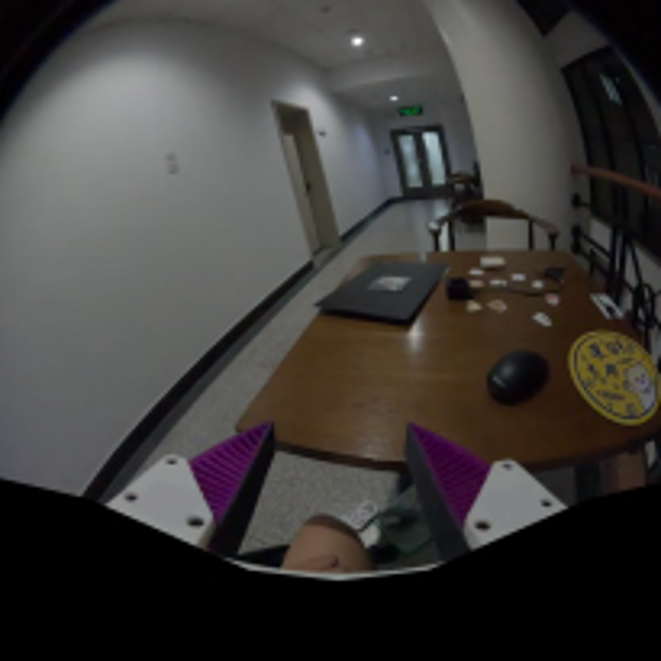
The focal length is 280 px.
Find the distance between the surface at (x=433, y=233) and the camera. 109 cm
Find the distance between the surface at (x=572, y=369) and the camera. 30 cm
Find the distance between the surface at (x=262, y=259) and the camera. 255 cm
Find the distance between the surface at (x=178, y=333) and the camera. 175 cm
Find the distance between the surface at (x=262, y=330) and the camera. 244 cm
